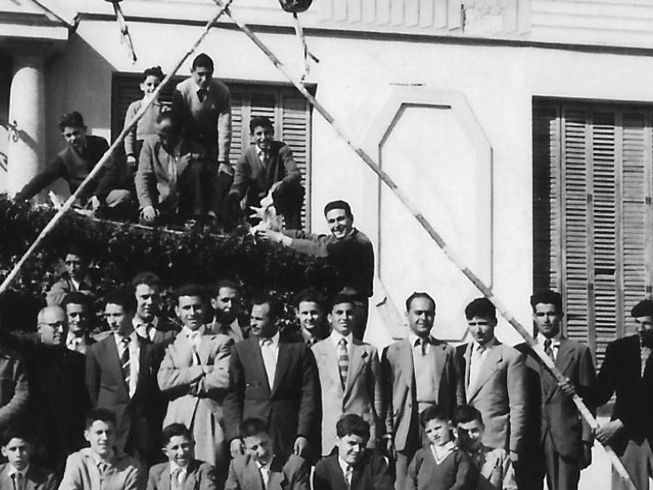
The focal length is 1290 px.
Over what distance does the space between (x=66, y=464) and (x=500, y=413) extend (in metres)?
2.15

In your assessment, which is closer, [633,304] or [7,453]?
[7,453]

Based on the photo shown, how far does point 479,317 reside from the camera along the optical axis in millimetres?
6570

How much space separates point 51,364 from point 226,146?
79.2 inches

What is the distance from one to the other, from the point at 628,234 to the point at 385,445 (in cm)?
302

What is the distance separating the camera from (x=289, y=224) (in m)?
7.54

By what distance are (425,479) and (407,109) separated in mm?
2901

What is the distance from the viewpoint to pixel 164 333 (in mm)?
6427

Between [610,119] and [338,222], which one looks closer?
[338,222]

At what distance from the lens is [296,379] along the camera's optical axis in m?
6.24

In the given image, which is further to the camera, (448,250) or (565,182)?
(565,182)

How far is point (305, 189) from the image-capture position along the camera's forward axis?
26.3 ft

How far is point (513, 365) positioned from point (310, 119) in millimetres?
2529

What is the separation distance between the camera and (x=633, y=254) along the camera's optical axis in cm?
855

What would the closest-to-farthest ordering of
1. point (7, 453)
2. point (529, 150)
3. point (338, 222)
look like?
point (7, 453), point (338, 222), point (529, 150)

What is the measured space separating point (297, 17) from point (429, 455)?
3.26 meters

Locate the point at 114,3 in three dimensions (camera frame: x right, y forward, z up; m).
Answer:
(-1.31, 7.93, 1.49)

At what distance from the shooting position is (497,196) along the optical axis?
811 centimetres

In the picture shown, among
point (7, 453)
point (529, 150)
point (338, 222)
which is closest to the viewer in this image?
point (7, 453)

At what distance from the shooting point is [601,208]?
867 centimetres

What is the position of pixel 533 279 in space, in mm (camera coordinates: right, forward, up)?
(1309, 8220, -221)

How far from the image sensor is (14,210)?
6.52 m

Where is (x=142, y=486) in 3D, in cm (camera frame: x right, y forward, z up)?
(-86, 598, -114)
